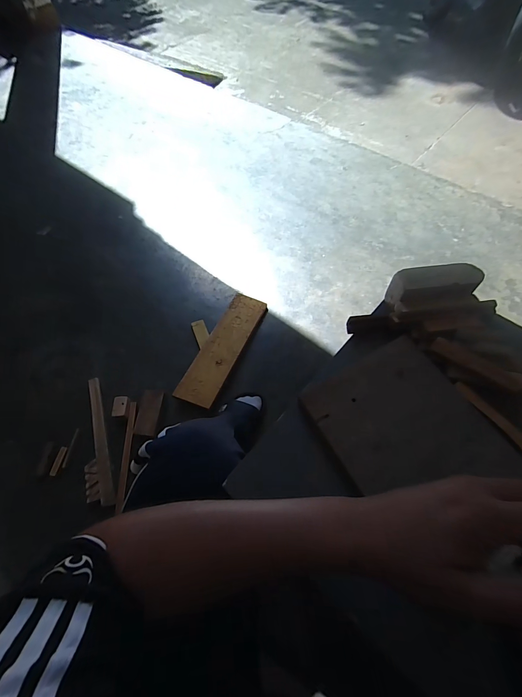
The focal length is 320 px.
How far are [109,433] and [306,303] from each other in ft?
2.346

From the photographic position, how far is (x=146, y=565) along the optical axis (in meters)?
0.259

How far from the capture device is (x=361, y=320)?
41.5 cm

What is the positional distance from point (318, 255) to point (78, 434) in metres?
0.975

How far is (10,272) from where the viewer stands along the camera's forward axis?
3.773 feet

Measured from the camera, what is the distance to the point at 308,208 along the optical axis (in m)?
1.335

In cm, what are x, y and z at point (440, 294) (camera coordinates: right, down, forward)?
(21.7, -6.5, 39.0)

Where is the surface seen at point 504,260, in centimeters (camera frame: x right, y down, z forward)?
(88.1, -31.8, 116.6)

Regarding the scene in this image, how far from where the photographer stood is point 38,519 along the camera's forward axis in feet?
2.565

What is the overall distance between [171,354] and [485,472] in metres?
0.853

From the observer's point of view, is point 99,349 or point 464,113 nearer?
point 99,349

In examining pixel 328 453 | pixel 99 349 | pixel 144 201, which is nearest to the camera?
pixel 328 453

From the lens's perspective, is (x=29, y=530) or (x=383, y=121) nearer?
(x=29, y=530)

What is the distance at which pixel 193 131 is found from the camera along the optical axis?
162.2cm

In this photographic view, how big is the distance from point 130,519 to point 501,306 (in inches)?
49.09

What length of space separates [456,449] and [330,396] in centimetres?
13.9

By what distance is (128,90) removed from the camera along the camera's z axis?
1.873 m

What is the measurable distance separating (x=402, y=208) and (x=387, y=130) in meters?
1.020

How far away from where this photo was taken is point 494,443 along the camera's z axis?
336 millimetres

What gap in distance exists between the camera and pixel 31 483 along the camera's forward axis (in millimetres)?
811

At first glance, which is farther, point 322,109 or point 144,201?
point 322,109

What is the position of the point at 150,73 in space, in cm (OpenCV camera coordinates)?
(-67.5, -168.4, 197.8)

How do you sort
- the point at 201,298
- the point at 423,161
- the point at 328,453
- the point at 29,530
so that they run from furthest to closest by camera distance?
1. the point at 423,161
2. the point at 201,298
3. the point at 29,530
4. the point at 328,453
